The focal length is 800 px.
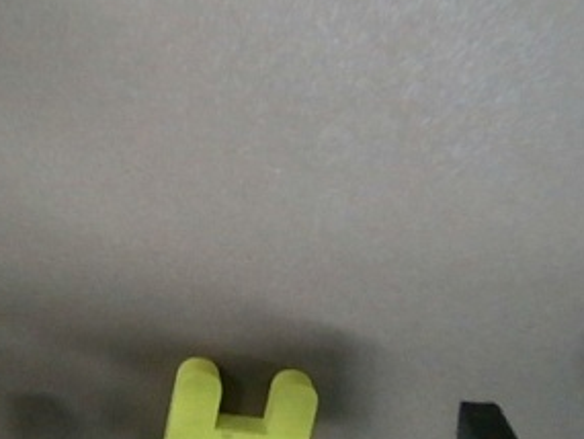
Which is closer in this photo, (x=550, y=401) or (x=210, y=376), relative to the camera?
(x=210, y=376)

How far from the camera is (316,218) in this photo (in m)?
0.17

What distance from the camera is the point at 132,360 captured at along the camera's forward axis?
0.537 ft

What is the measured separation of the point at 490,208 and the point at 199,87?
68mm

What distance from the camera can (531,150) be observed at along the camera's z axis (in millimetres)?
172

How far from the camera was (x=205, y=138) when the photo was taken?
156 mm

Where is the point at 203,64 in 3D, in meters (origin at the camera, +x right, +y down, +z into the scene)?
(-0.017, -0.030, 0.153)

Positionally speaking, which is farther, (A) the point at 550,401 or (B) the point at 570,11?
(A) the point at 550,401

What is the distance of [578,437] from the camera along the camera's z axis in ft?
0.63

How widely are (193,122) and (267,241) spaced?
0.03 metres

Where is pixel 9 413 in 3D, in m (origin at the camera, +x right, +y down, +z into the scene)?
(-0.056, 0.038, 0.161)

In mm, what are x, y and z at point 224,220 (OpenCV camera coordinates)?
(-14, 0, 161)

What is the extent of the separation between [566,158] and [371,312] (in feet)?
0.18

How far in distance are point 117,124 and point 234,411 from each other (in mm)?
65

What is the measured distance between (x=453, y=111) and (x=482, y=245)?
0.099 feet

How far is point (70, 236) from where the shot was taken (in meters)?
0.15

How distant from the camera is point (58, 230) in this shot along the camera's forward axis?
0.15 meters

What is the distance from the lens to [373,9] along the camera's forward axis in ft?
0.52

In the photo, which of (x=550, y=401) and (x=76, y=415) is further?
(x=550, y=401)

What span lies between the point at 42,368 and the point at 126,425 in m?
0.02

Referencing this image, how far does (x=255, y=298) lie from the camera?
0.17m
